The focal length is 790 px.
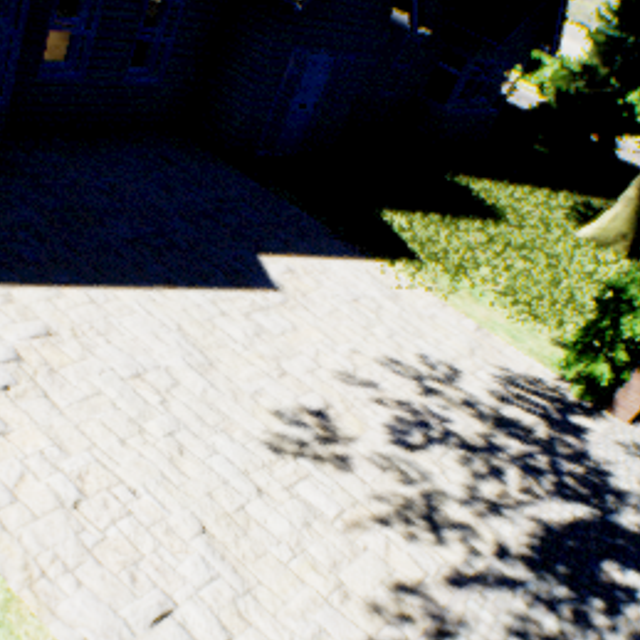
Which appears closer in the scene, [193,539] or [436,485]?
[193,539]

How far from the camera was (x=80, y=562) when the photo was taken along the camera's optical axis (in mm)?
6059

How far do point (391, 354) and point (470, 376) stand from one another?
4.29 ft

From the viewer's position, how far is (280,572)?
697cm

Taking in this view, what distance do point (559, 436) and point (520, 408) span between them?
25.4 inches

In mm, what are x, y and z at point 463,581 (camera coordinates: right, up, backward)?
(1380, -2640, -7974)

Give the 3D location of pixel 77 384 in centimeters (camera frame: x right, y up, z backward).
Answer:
(-258, -69, -802)

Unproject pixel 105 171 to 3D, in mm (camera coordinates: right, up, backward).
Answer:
(-3686, 2463, -13232)

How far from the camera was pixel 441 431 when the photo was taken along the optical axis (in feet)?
34.1

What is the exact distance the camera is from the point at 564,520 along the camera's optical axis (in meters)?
9.76

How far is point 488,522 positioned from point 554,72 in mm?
22811

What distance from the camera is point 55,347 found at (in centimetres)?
842

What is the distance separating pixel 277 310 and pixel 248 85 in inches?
255

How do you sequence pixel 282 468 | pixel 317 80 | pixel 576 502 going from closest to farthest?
pixel 282 468, pixel 576 502, pixel 317 80

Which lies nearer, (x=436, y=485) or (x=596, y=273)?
(x=436, y=485)

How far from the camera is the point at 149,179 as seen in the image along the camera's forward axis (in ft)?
45.1

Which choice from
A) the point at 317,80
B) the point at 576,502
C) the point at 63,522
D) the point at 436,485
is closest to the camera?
the point at 63,522

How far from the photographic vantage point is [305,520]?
7.74 m

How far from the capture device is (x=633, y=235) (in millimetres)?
21842

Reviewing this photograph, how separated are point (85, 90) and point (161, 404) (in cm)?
779

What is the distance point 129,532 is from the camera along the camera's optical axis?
259 inches

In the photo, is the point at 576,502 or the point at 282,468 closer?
the point at 282,468

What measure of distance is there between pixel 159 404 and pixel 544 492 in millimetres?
4974
